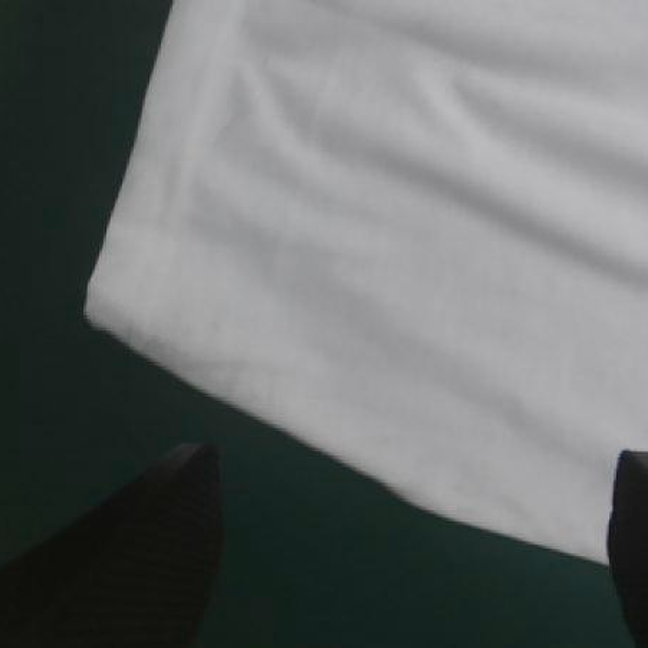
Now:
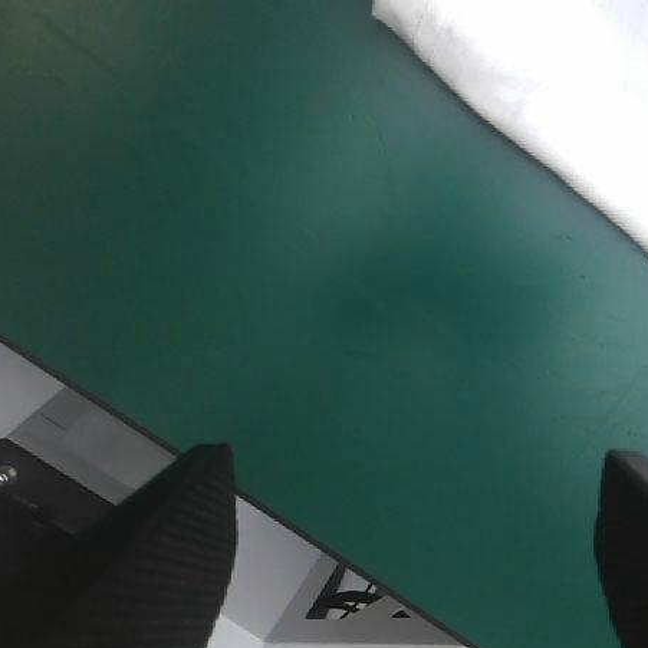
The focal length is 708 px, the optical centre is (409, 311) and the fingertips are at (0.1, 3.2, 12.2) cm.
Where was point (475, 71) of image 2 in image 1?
[187, 363]
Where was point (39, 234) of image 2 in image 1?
out of view
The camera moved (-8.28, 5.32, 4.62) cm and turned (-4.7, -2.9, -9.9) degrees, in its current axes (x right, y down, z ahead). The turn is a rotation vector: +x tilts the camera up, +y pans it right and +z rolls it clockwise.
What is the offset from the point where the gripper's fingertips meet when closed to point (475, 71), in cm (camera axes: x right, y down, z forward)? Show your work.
Same point in image 1: (187, 363)
Lens distortion: small
Corrected for the turn = (187, 363) rotated by (4.7, 2.9, 9.9) degrees = (225, 270)
Parallax in x = 225 - 475 = -250 px
Pixels from centre = 225 - 409 = -184 px
Depth = (focal length × move right - pixels from centre × move ahead) / parallax = (708 × (-8.28) - (-184) × 4.62) / (-250) = (-5862.24 - (-850.08)) / (-250) = -5012.16 / (-250) = 20.0 cm
Right of the camera = (x - centre x) × depth / focal length = (475 - 409) × 20.0 / 708 = 1.9 cm
Down from the camera = (y - centre y) × depth / focal length = (71 - 311) × 20.0 / 708 = -6.8 cm
Offset = (right, down, depth) - fingertips = (1.9, -6.8, 20.0) - (0.1, 3.2, 12.2) = (1.8, -10.0, 7.8) cm
Would closing now pinch that exact spot? no
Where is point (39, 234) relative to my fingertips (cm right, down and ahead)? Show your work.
Same point in image 1: out of view, so can't triangulate
Depth ≈ 22.5 cm
Right of the camera ≈ -11.6 cm
Down from the camera ≈ -2.4 cm
Offset = (right, down, depth) - fingertips = (-11.6, -2.4, 22.5) - (0.1, 3.2, 12.2) = (-11.7, -5.6, 10.3) cm
Would closing now pinch that exact spot? no
